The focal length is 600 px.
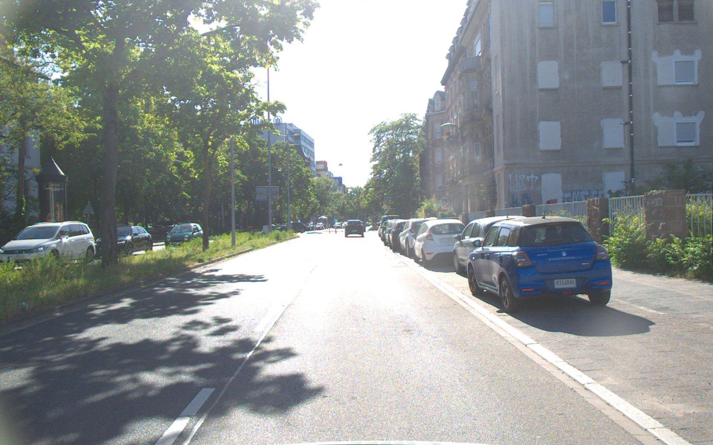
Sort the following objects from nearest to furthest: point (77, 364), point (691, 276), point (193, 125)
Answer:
point (77, 364) → point (691, 276) → point (193, 125)

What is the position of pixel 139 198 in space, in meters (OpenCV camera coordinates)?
(-21.26, -1.89, 57.21)

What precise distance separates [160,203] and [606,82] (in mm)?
44562

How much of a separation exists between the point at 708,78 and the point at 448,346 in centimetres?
3766

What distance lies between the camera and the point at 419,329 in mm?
8301

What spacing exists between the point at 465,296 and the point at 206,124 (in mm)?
15485

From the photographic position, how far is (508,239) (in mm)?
10363

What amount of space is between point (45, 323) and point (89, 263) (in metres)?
6.27

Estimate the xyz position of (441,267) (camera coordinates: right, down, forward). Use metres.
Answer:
(2.43, 1.43, 18.40)

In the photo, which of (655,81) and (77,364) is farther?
(655,81)

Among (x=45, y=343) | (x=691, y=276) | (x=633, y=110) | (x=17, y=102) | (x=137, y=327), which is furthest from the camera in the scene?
(x=633, y=110)

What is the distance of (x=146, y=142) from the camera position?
51088 millimetres

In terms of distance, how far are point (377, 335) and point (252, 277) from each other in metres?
8.22

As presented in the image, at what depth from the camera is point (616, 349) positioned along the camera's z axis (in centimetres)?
686

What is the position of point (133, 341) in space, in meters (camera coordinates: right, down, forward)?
(-2.91, 1.49, 7.60)

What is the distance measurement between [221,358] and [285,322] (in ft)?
7.83

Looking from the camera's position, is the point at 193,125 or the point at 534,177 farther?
the point at 534,177

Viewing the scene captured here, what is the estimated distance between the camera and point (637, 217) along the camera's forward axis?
15475mm

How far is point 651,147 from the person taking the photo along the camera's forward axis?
123 ft

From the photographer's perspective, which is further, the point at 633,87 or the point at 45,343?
the point at 633,87

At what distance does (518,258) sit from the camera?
382 inches

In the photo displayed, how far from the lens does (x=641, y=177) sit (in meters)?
37.4

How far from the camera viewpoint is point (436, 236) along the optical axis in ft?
63.4
